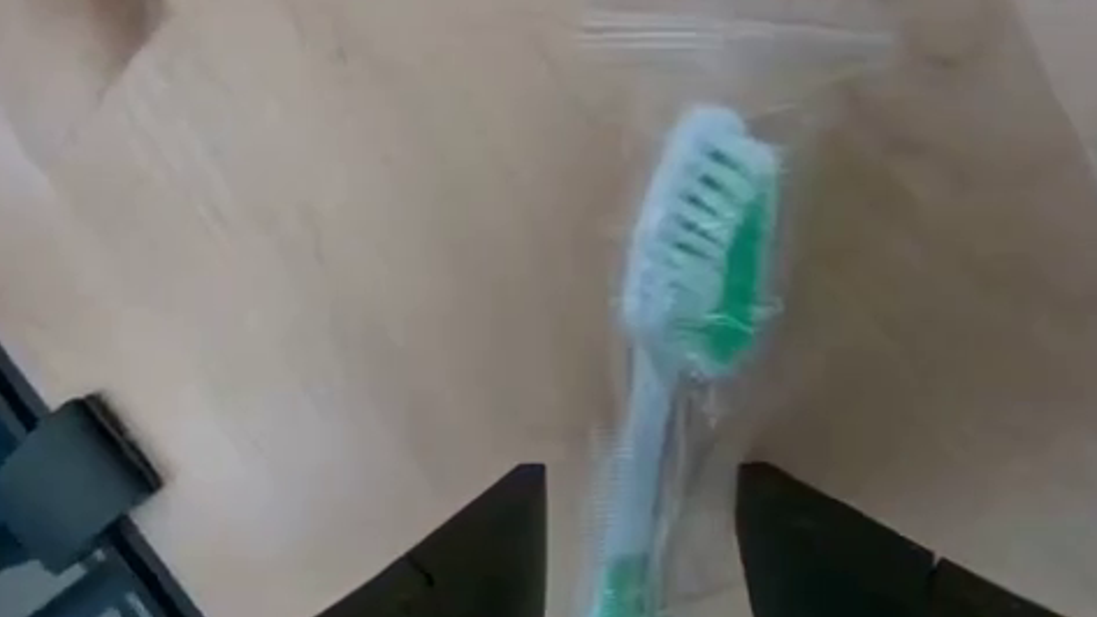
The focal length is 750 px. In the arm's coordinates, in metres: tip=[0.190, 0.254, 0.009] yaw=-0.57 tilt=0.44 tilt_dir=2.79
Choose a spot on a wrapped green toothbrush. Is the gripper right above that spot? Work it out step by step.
Wrapped green toothbrush: at (687, 291)
Where the gripper would land: (652, 474)
Gap right in the image ≈ 0.003 m
Gap up in the image ≈ 0.029 m
Image right, in the arm's axes = (cos(yaw), sin(yaw)) = (cos(-0.57), sin(-0.57)) = (0.842, -0.540)
Image up, in the arm's axes = (-sin(yaw), cos(yaw)) = (0.540, 0.842)
Move = gap right × image right + gap up × image up = 0.003 × (0.842, -0.540) + 0.029 × (0.540, 0.842) = (0.018, 0.023) m
New position = tip + move = (0.190, 0.254) + (0.018, 0.023) = (0.208, 0.277) m
Length of the move = √(0.018² + 0.023²) = 0.029 m
Lined up (within 0.02 m)? 0.029 ≥ 0.02, so no
